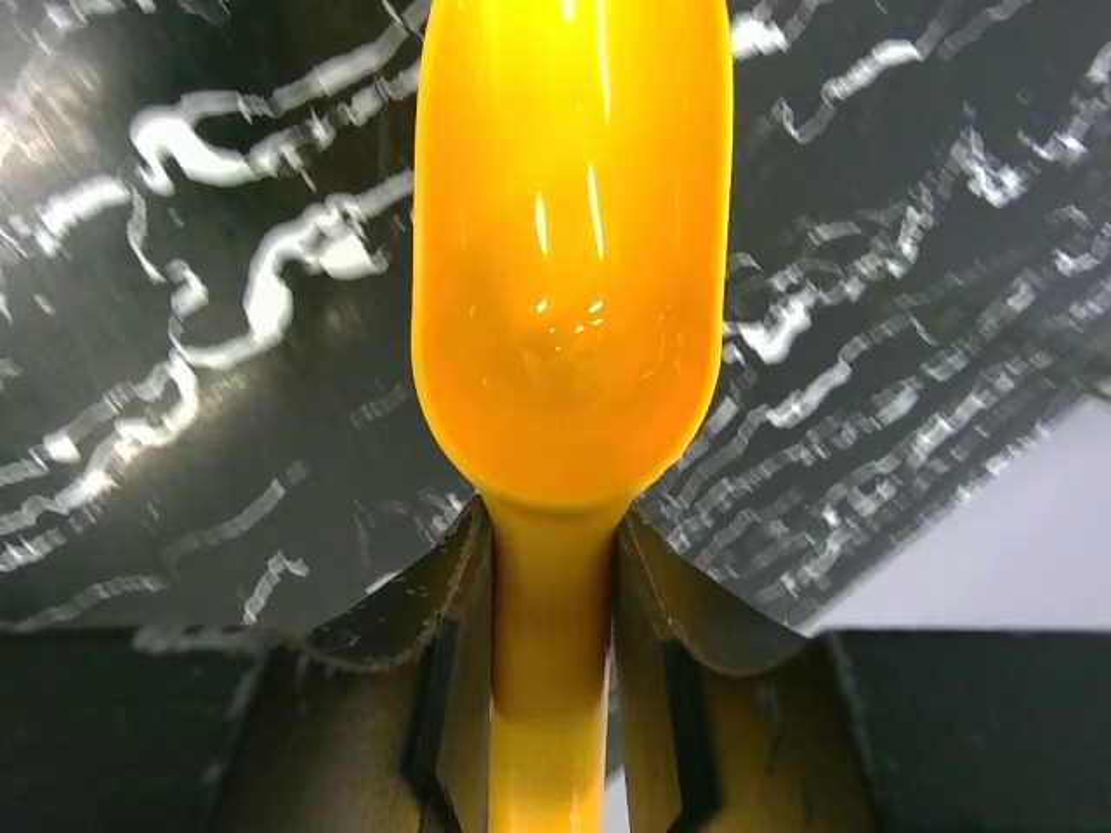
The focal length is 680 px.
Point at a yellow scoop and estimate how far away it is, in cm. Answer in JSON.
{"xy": [577, 117], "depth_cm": 10.9}
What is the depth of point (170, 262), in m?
0.183
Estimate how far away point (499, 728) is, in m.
0.125
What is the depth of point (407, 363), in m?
0.231
